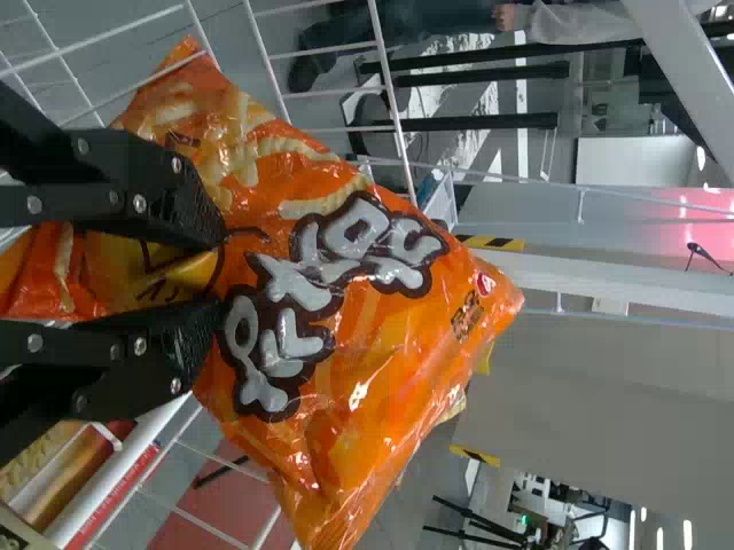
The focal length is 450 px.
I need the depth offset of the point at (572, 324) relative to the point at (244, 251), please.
Around 1.4 m deeper.
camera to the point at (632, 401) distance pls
It's about 1.4 m away.
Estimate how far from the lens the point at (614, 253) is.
About 1.7 m from the camera.
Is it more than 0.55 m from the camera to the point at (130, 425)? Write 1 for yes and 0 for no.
0
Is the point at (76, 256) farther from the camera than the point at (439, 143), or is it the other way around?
Farther: the point at (439, 143)
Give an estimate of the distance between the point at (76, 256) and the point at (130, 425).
It's about 0.1 m.
